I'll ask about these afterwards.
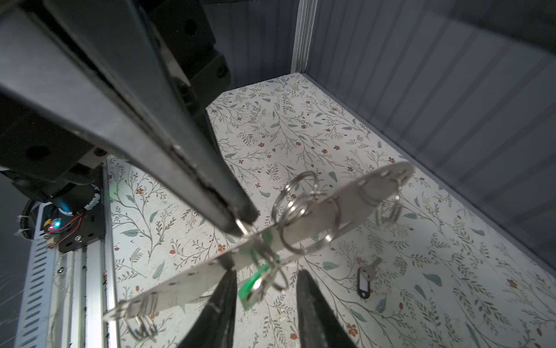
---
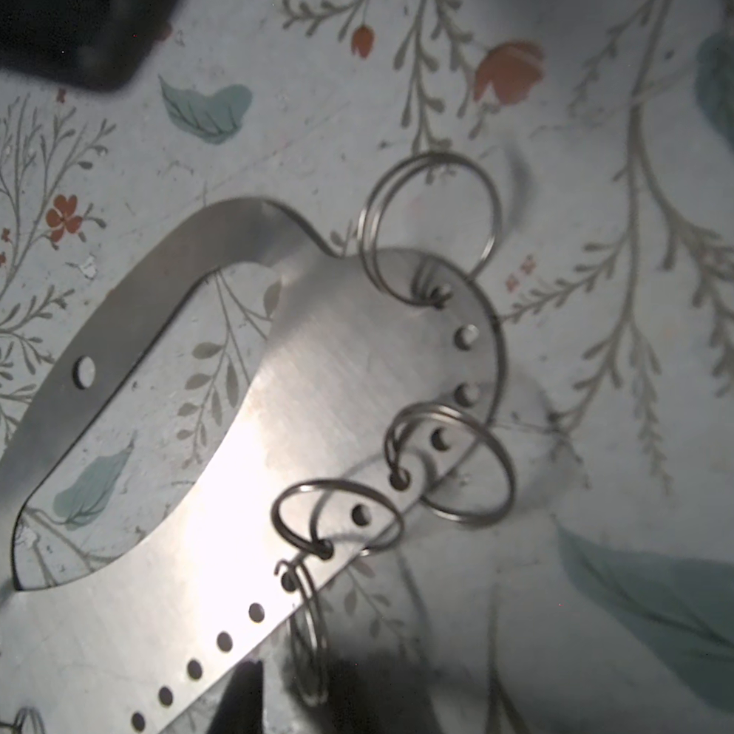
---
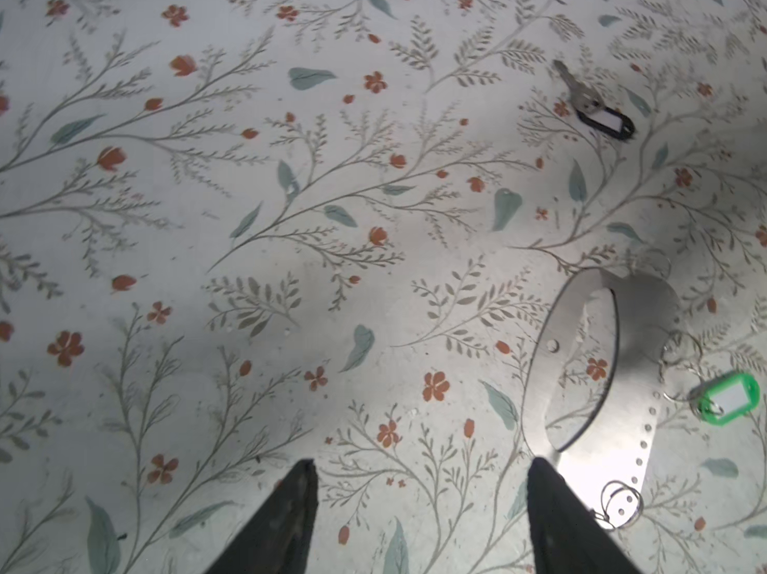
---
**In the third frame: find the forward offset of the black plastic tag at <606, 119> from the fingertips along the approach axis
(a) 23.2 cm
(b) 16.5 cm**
a

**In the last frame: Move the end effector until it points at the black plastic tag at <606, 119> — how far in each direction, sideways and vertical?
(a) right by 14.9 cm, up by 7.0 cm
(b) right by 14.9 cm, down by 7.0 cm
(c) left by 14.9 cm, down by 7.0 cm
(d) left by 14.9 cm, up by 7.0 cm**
a

